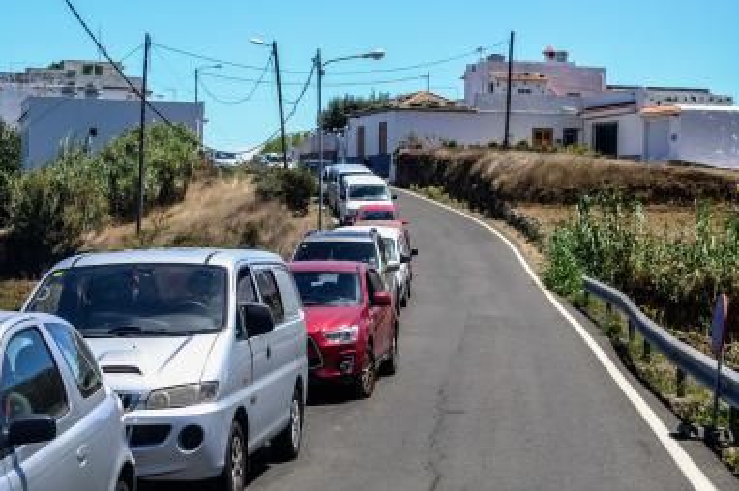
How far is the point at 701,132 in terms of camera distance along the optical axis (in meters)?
74.9

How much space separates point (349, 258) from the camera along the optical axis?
85.6 feet

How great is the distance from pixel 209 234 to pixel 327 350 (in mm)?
44698

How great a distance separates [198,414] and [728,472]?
5059 millimetres

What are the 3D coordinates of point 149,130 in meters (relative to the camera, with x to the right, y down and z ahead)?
(-11.17, -5.87, 72.68)

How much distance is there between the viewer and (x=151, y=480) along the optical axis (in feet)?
32.3

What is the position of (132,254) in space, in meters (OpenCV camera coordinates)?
(-1.95, 0.07, 11.70)

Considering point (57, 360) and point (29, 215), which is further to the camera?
point (29, 215)

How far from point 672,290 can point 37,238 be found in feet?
116

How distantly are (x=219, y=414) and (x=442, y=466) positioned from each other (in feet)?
10.3

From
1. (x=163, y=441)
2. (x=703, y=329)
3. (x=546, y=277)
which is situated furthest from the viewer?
(x=546, y=277)

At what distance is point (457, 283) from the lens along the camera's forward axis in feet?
122

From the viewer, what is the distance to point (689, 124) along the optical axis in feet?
245

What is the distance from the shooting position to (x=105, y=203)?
63.7 meters

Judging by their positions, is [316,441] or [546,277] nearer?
[316,441]

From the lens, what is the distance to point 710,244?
3343 cm

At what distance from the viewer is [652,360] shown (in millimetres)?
21807

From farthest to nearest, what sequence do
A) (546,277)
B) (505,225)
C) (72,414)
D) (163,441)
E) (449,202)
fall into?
(449,202) → (505,225) → (546,277) → (163,441) → (72,414)

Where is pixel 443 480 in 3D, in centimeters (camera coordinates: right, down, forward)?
(60, 192, 1180)

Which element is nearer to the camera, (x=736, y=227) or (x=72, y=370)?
(x=72, y=370)

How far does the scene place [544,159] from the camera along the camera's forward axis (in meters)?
65.5

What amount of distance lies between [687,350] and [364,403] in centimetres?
383

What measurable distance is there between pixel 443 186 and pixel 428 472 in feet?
206
